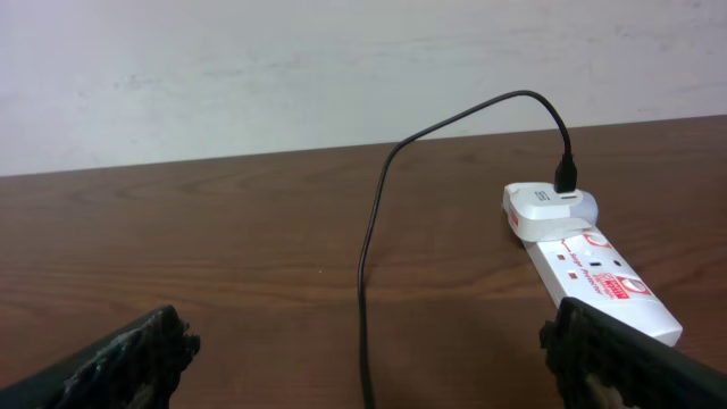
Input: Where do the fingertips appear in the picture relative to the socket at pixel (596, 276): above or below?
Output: below
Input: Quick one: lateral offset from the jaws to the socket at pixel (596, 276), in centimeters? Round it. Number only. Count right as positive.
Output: 18
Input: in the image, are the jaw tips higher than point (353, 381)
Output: yes
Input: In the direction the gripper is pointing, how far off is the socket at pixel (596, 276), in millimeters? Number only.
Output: 164
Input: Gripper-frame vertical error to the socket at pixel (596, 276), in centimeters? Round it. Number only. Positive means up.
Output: -10
